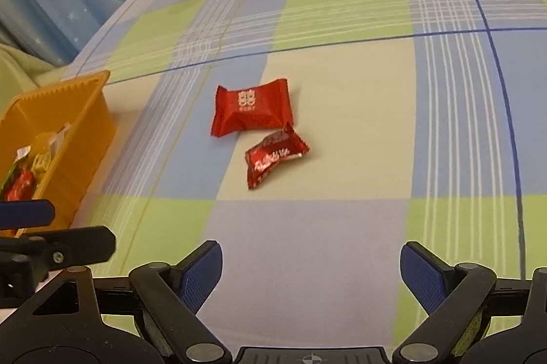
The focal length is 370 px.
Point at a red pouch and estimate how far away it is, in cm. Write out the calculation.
Position in the image: (256, 107)
Endpoints: (215, 112), (289, 101)
Apparent span = sqrt((289 - 215)**2 + (112 - 101)**2) = 75 px
Actual span ~ 6.4 cm
Distance = focal length * actual span / apparent span = 370 * 6.4 / 75 = 31.6 cm
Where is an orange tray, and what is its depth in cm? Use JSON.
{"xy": [12, 136], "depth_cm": 41.1}
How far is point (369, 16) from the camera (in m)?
0.359
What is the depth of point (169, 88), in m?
0.393
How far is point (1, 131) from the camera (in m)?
0.396
